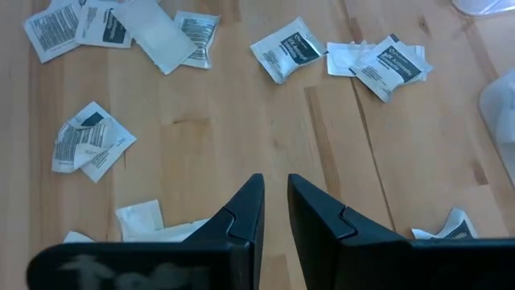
1. Relative to the fingertips, is the plain white packet at (166, 44) or the barcode packet at (290, 48) nearer?
The barcode packet
2. Does reaching the square packet at (389, 67) mean moving the hand left or right?
Right
3. In the wrist image, what vertical offset does the square packet at (389, 67) have from the end effector's pointing axis? No need to be exact.
4 cm up
